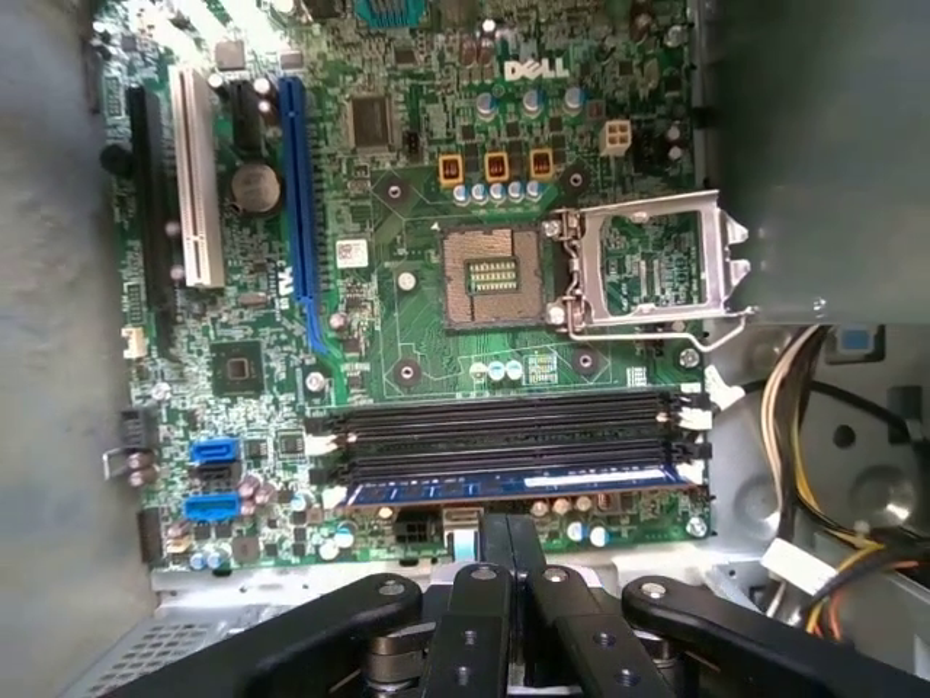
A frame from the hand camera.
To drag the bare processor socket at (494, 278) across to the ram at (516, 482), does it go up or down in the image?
down
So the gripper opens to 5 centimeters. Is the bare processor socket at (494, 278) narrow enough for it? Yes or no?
yes
